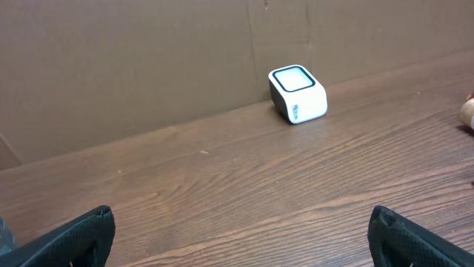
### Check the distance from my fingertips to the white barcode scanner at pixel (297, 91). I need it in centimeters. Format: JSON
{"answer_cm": 43.2}

